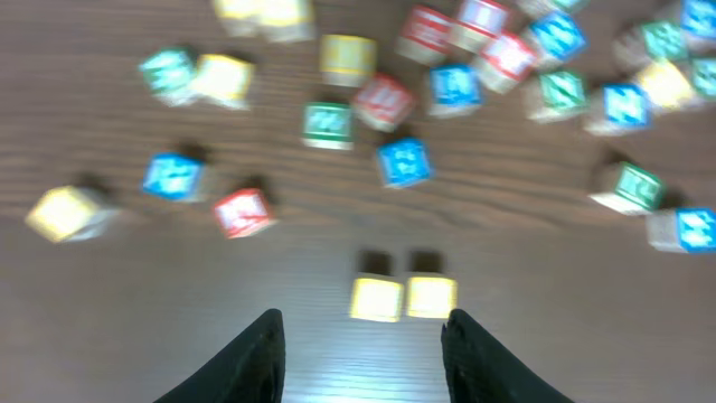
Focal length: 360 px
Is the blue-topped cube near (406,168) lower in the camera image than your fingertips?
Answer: no
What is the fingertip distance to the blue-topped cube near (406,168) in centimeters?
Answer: 19.8 cm
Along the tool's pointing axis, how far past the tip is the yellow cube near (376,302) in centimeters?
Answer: 14.3 cm
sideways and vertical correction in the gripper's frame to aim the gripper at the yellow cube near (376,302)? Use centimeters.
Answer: 1.2 cm to the right, 11.7 cm down
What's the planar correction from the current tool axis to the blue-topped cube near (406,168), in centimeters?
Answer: 3.6 cm to the right, 2.8 cm down
